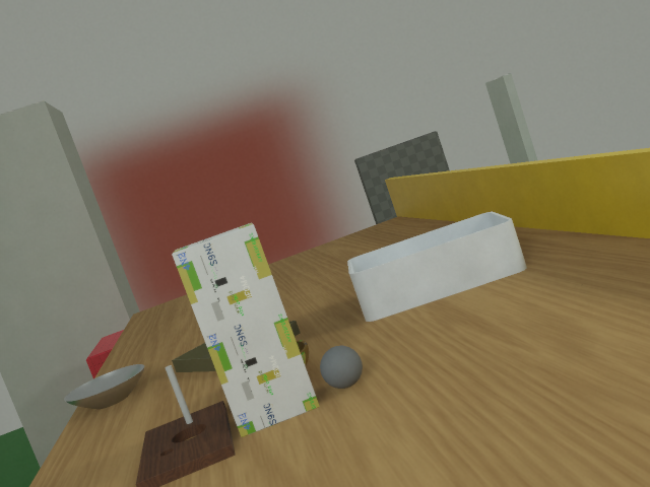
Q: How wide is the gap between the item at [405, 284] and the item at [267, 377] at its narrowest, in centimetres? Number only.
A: 22.9
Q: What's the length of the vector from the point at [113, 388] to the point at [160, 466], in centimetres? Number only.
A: 32.1
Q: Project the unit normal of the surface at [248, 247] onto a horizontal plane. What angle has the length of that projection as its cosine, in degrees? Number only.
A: 0
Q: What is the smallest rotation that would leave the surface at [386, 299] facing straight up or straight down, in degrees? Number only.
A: 90
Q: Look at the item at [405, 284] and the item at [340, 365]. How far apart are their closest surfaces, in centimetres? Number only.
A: 20.4
